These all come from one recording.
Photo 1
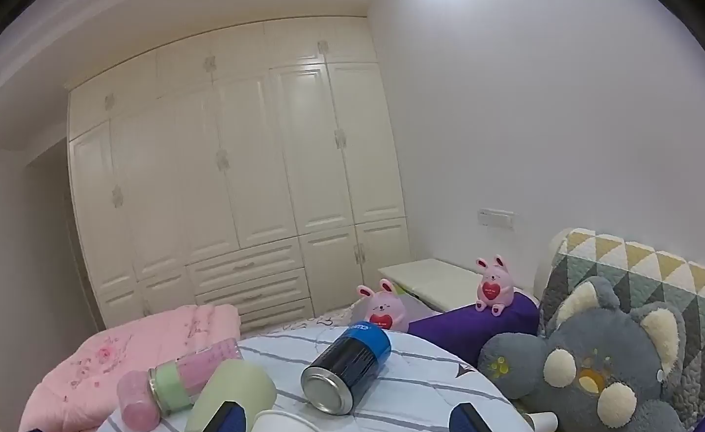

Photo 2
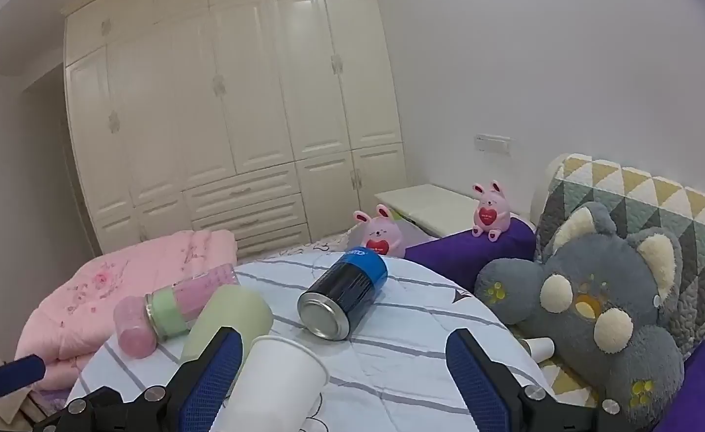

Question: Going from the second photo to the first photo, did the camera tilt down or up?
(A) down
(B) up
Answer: B

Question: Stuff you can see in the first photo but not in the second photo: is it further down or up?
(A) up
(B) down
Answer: A

